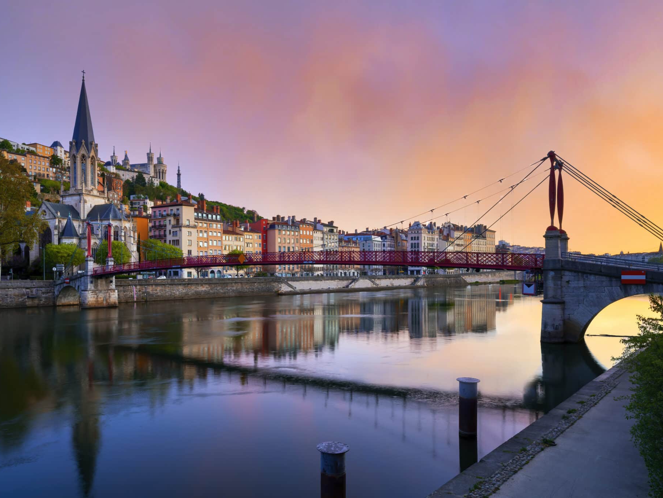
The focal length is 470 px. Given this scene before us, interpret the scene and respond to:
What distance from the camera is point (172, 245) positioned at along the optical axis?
7532 cm

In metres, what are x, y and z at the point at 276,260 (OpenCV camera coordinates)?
(-3.71, 0.78, 31.72)

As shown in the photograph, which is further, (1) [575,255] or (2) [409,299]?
(2) [409,299]

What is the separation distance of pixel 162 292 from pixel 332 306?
61.1 feet

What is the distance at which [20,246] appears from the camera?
62.7 meters

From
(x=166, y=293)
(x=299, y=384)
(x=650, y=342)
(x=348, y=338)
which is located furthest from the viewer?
(x=166, y=293)

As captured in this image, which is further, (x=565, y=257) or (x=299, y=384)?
(x=565, y=257)

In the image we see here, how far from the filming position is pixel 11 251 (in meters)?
52.8

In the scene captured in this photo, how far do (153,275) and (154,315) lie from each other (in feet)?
101

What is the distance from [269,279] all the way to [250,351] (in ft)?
138

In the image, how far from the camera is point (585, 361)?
18106 millimetres

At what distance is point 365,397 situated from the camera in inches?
552

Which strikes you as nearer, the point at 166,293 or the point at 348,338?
the point at 348,338

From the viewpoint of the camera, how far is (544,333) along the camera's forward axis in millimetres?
20801

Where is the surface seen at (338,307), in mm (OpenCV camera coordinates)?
(609, 5631, 45512)

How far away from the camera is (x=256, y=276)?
217 feet

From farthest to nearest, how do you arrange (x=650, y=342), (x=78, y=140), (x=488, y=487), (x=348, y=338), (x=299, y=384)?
(x=78, y=140) > (x=348, y=338) > (x=299, y=384) > (x=650, y=342) > (x=488, y=487)

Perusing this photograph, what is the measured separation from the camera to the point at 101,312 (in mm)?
38667

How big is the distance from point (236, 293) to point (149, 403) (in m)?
46.0

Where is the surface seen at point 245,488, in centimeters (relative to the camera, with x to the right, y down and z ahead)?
(-153, 423, 833)

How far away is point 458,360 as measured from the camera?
19.4 m

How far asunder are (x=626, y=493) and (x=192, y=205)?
3072 inches

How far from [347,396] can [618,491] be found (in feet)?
28.4
